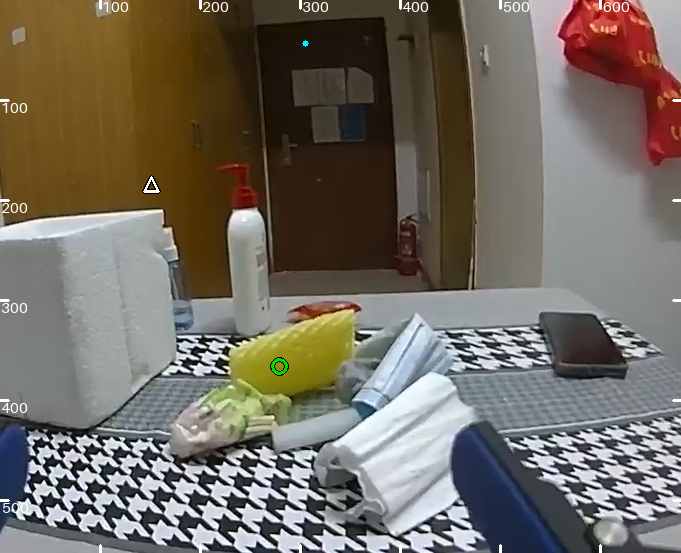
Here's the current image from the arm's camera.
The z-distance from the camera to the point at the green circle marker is 0.4 meters.
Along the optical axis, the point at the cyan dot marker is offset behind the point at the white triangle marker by 2.1 meters.
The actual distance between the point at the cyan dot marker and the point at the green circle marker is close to 3.9 meters.
